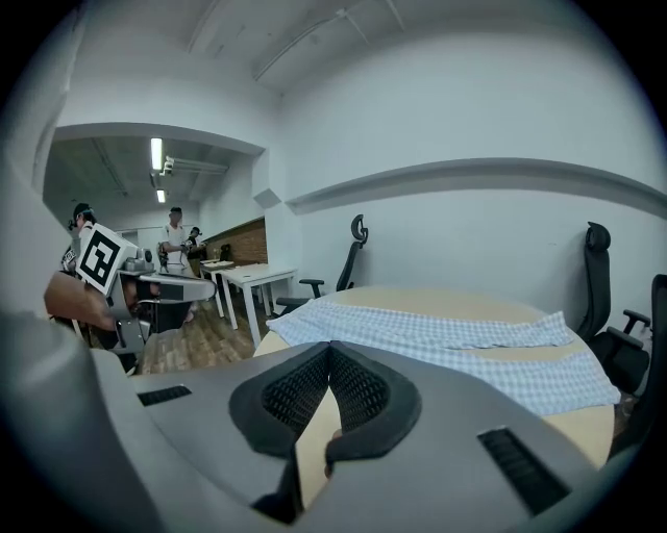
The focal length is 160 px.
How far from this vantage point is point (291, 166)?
4.958 ft

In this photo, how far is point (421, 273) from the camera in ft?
3.50

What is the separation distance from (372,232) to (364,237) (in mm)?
270

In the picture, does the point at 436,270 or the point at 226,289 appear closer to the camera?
the point at 436,270

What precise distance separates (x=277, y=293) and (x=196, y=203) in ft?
18.12

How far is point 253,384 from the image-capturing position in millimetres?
50

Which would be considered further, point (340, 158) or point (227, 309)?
point (227, 309)

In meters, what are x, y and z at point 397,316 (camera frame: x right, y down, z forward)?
(0.221, 0.178, 0.494)

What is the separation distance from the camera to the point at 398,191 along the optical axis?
1.09m

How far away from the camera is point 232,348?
1.34m

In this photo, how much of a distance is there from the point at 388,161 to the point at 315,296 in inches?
50.87

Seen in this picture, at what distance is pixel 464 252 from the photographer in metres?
0.88

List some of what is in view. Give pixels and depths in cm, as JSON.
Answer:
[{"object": "pants", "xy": [448, 334], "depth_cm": 35.2}]

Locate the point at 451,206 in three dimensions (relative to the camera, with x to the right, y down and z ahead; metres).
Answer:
(0.811, -0.389, 0.884)

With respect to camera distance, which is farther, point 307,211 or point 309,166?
point 307,211

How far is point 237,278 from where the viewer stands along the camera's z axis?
1211 mm

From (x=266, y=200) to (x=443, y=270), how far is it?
1867 millimetres

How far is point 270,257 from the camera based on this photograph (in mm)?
1905
